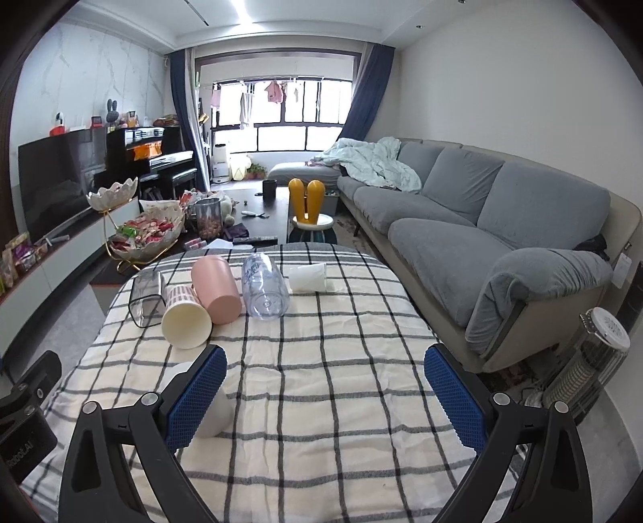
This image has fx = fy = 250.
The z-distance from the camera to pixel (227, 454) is 18.8 centimetres.
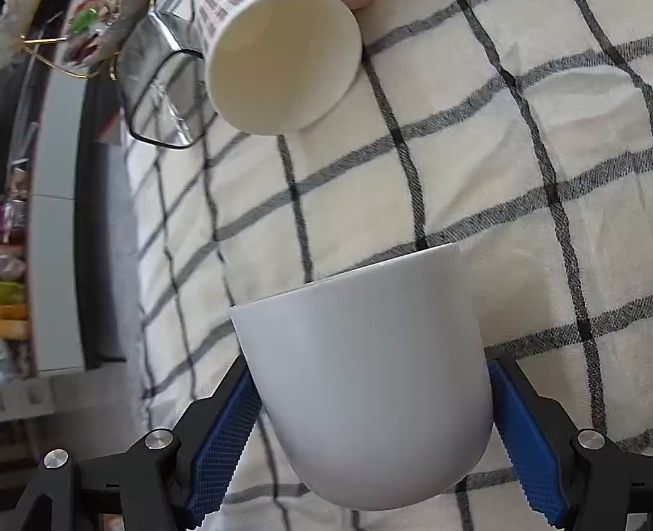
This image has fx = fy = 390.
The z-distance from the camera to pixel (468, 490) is 13.8 centimetres.
